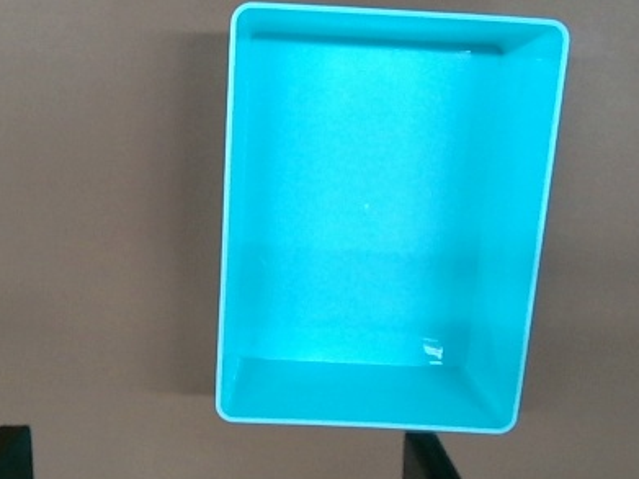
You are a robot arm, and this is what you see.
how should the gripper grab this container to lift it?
pinch one side wall at the rim

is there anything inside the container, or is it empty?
it looks empty.

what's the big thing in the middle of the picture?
a blue plastic bin

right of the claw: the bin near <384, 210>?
Yes.

